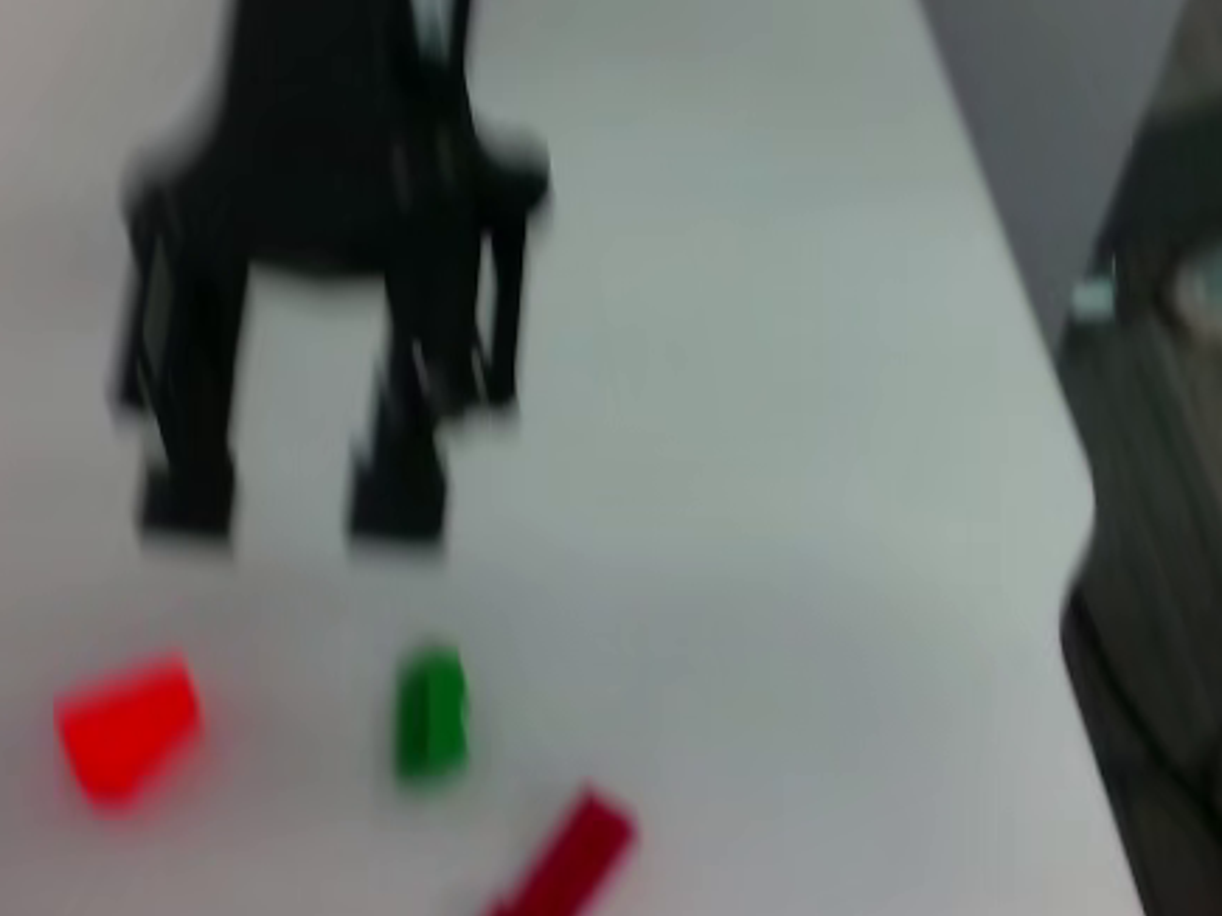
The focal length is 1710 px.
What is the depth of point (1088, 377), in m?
1.544
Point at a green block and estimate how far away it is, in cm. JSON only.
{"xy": [434, 687], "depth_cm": 40.1}
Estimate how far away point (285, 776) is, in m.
0.402
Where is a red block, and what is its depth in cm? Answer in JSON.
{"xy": [122, 729], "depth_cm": 39.7}
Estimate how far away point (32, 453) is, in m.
0.463
